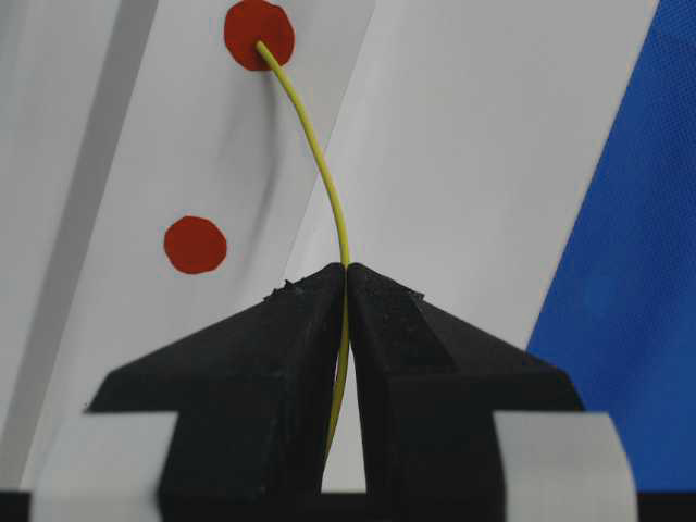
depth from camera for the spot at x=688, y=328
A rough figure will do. 24 centimetres
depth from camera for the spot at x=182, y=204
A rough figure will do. 19 centimetres
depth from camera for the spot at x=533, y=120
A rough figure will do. 22 centimetres
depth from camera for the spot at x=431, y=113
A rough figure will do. 22 centimetres
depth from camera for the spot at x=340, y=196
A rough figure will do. 22 centimetres
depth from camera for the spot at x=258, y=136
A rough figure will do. 19 centimetres
